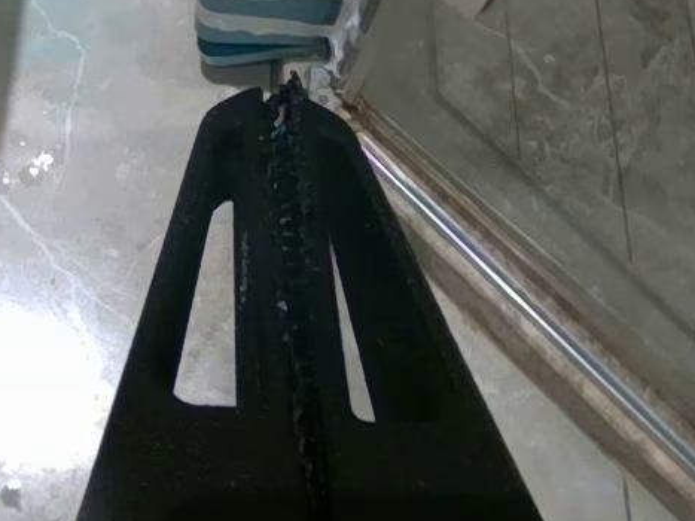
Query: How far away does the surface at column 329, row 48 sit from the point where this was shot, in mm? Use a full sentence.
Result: The surface at column 329, row 48 has a depth from the camera of 738mm.
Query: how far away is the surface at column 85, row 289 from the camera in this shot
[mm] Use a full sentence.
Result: From the viewpoint of this photo, the surface at column 85, row 289 is 716mm away.
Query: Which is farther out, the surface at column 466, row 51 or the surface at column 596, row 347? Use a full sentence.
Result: Looking at the surface at column 466, row 51 and the surface at column 596, row 347, the one further back is the surface at column 596, row 347.
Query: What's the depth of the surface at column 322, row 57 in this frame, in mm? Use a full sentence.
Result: The distance between the lens and the surface at column 322, row 57 is 749mm.
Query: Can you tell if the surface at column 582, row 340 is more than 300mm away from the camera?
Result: yes
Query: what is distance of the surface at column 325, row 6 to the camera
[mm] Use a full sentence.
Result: The photo places the surface at column 325, row 6 at a depth of 684mm.
